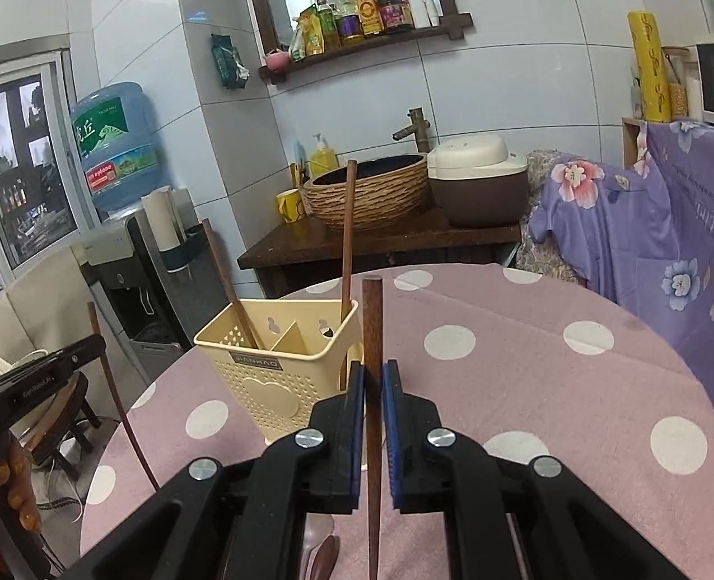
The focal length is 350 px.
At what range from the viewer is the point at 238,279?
1.137 metres

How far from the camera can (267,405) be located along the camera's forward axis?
295 mm

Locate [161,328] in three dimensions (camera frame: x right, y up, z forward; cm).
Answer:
(-65.8, -13.2, 101.9)

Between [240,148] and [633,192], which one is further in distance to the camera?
[240,148]

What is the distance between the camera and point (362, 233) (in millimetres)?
901

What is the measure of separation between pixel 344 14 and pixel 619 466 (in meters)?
1.287

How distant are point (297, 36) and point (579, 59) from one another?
97.8 cm

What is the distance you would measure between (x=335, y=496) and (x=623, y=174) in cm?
88.7

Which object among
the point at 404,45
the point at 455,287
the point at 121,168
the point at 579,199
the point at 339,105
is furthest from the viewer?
the point at 339,105

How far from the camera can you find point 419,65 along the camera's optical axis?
0.976 m

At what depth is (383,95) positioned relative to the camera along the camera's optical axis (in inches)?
42.06

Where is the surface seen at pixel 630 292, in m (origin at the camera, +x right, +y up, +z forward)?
(0.605, -0.009, 0.587)

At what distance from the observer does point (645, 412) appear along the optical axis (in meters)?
0.241

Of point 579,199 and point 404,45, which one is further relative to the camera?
point 404,45

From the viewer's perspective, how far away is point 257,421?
33.4 centimetres

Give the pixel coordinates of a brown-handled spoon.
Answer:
(320, 578)

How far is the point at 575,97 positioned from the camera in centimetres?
85.8

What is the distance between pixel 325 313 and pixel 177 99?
982 mm
